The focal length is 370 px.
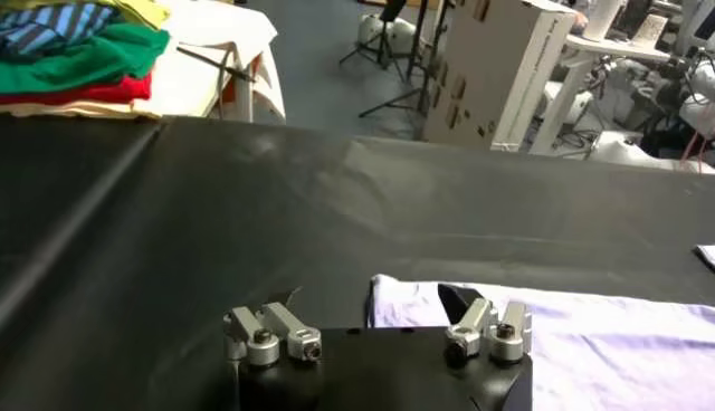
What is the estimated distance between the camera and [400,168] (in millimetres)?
404

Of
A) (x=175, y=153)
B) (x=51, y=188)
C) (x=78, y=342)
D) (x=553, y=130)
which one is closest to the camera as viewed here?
(x=78, y=342)

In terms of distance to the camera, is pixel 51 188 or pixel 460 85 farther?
pixel 460 85

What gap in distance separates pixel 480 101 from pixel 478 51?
0.647ft

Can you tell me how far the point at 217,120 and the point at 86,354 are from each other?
0.294 metres

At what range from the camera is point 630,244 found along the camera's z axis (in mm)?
355

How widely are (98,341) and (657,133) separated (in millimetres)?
2530

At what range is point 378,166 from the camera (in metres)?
0.401

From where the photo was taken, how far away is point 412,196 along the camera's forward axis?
37.0 centimetres

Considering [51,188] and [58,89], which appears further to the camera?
[58,89]

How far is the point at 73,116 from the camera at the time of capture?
40.4 centimetres

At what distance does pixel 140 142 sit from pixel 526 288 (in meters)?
0.398

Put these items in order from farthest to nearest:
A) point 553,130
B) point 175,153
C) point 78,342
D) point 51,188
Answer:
point 553,130 → point 175,153 → point 51,188 → point 78,342

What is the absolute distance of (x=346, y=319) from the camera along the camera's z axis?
25.2 centimetres

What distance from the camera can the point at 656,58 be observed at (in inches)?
47.35

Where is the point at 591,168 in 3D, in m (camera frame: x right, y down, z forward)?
(0.296, -0.049, 0.463)

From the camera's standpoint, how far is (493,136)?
1309 mm

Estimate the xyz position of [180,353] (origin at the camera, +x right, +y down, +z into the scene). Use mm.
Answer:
(-108, 88, 220)

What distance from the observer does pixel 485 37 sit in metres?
1.379

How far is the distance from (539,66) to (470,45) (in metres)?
0.430

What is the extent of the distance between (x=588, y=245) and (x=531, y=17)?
1.008 m

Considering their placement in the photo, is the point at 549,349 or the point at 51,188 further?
the point at 51,188

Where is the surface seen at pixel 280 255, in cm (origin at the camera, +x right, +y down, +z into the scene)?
(-6.1, 3.8, 28.9)
